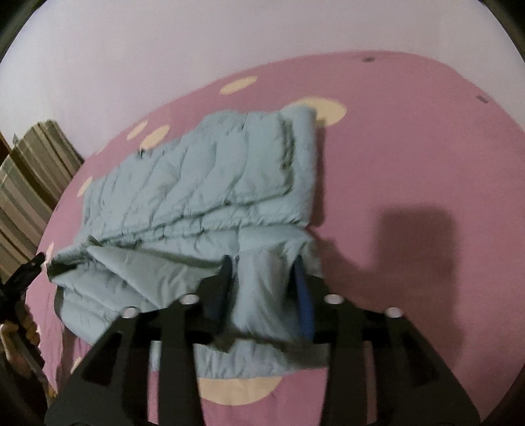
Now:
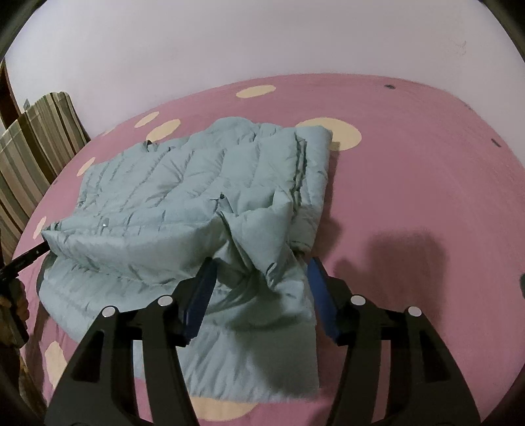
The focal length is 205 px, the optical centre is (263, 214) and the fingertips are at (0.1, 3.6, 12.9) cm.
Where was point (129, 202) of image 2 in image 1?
[132, 209]
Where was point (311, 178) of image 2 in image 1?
[301, 153]
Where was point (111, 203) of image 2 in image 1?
[115, 213]
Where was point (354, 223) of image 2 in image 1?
[351, 191]
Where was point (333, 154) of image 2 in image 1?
[320, 130]
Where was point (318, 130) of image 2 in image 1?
[302, 110]
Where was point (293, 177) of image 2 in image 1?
[283, 155]
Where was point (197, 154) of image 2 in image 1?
[191, 151]
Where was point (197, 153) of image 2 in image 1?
[190, 150]
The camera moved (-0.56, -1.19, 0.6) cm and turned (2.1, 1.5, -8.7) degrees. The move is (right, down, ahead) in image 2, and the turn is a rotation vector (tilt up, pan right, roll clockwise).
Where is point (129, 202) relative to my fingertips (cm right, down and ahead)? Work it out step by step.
In image 1: (132, 209)
Lens distortion: too large to triangulate
Depth by eye: about 23.5 cm
Right of the camera: about -18.2 cm
Down from the camera: about -1.6 cm
Offset = (right, down, depth) - fingertips = (-18.2, -1.6, 23.5) - (0.1, 3.6, 12.9) = (-18.3, -5.2, 10.6) cm
Between the fingers? no
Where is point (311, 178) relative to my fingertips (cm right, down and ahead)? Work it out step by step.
In image 1: (301, 153)
Lens distortion: too large to triangulate
Depth by eye: about 19.3 cm
Right of the camera = (x - centre x) * depth / focal length = (311 - 263) * 19.3 / 205 = 4.5 cm
Down from the camera = (y - centre y) * depth / focal length = (178 - 214) * 19.3 / 205 = -3.4 cm
Offset = (right, down, depth) - fingertips = (4.5, -3.4, 19.3) - (0.1, 3.6, 12.9) = (4.4, -7.0, 6.4) cm
Between the fingers? no
